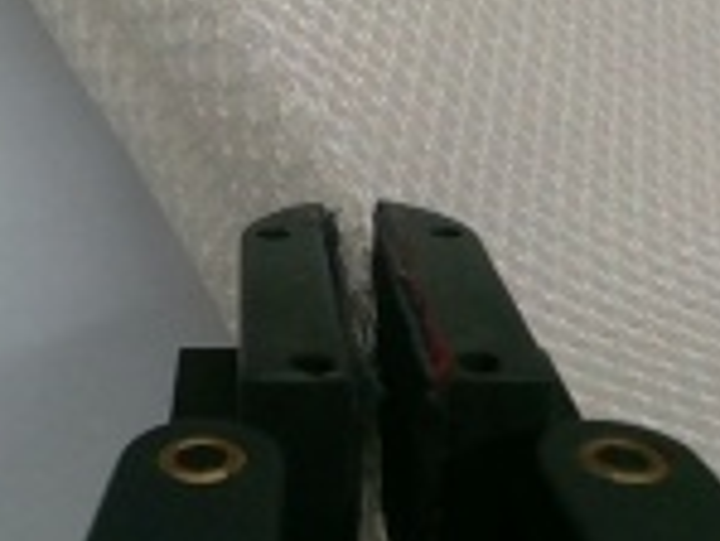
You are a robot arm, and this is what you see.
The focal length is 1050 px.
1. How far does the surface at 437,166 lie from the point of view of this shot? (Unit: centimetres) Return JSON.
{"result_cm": 16.2}
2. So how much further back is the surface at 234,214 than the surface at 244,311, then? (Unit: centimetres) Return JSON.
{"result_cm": 4.5}
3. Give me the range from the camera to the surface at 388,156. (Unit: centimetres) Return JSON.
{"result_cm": 15.8}
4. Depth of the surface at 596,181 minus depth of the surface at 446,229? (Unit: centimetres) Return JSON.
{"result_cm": 6.2}
